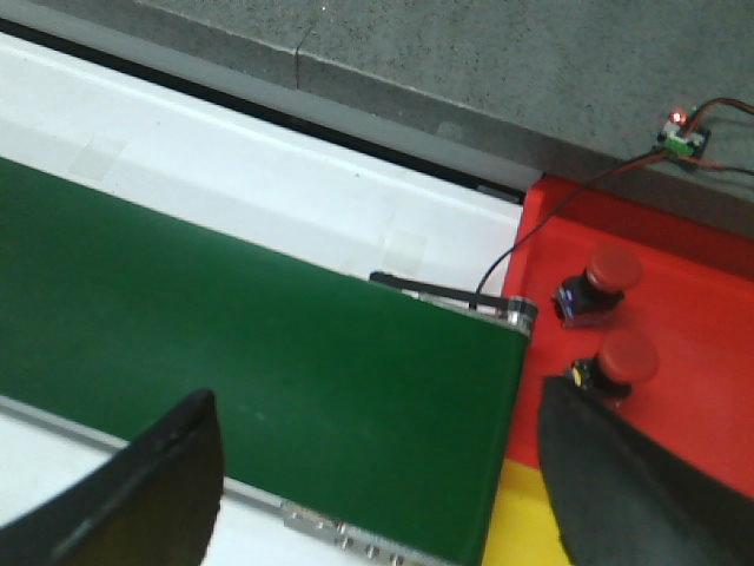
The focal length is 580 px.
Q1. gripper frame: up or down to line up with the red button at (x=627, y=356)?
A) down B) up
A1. A

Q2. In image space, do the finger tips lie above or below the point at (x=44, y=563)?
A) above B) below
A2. A

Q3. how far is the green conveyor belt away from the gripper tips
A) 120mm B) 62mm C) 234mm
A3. C

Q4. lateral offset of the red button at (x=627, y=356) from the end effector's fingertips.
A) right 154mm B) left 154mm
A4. A

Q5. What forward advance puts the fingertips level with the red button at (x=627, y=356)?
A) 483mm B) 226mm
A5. B

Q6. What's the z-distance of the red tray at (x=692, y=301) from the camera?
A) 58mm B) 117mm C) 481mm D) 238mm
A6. C

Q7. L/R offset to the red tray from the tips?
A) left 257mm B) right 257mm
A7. B

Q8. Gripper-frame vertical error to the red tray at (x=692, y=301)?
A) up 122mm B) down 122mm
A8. B

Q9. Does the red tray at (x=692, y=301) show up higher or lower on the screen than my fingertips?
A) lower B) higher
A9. B

